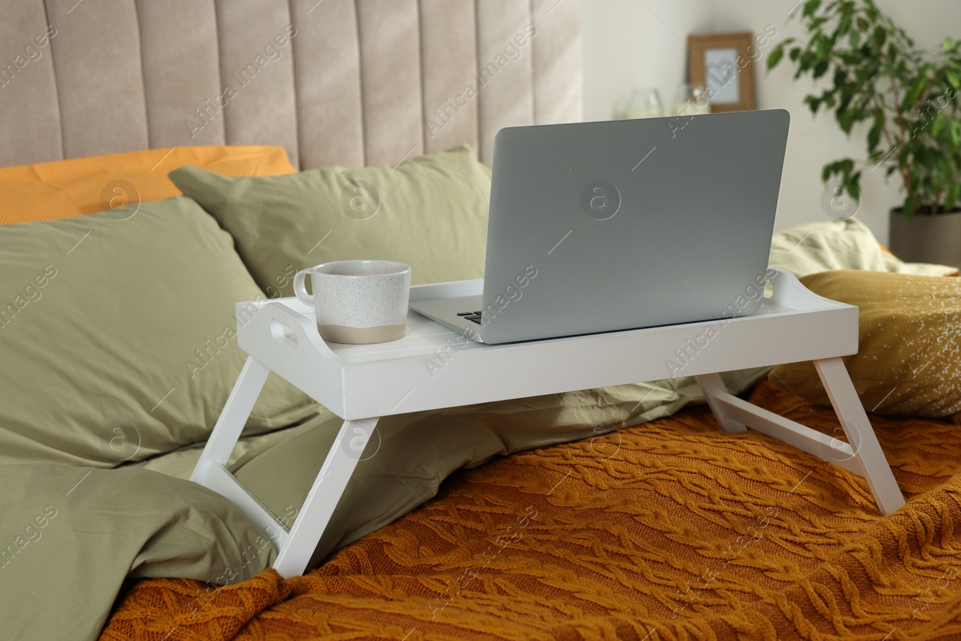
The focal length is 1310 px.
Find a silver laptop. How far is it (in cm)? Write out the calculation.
Location: (624, 225)
Endpoints: (411, 306), (782, 164)
Apparent span = √((782 − 411)² + (306 − 164)²) = 397 px
Physical span ≈ 39.7 cm
Distance = focal length × physical span / apparent span = 1310 × 39.7 / 397 = 131.0 cm
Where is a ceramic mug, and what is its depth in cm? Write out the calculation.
Location: (358, 299)
Endpoints: (294, 291), (406, 306)
Apparent span = √((406 − 294)² + (306 − 291)²) = 113 px
Physical span ≈ 11.7 cm
Distance = focal length × physical span / apparent span = 1310 × 11.7 / 113 = 135.6 cm
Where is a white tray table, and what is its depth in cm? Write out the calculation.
Location: (528, 376)
Endpoints: (225, 405), (854, 348)
Apparent span = √((854 − 225)² + (405 − 348)²) = 632 px
Physical span ≈ 65.0 cm
Distance = focal length × physical span / apparent span = 1310 × 65.0 / 632 = 134.7 cm
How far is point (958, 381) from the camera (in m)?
1.602
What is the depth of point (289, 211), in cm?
191.3
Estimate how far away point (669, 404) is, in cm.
172.6
